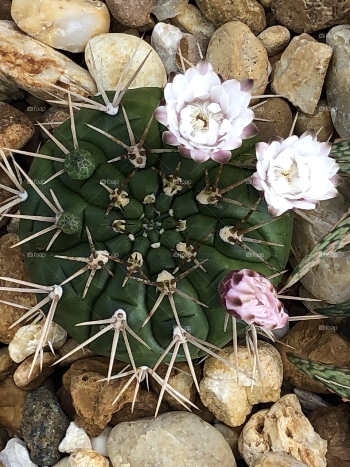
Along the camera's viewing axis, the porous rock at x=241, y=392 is 15.5 in out.
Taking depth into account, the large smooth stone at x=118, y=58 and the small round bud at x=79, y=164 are 4.7 in apart.
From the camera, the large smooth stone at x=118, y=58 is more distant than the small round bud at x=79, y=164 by 3.7 in.
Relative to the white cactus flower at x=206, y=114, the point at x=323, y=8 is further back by 5.0 in.
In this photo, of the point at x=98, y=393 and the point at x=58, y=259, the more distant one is the point at x=98, y=393.
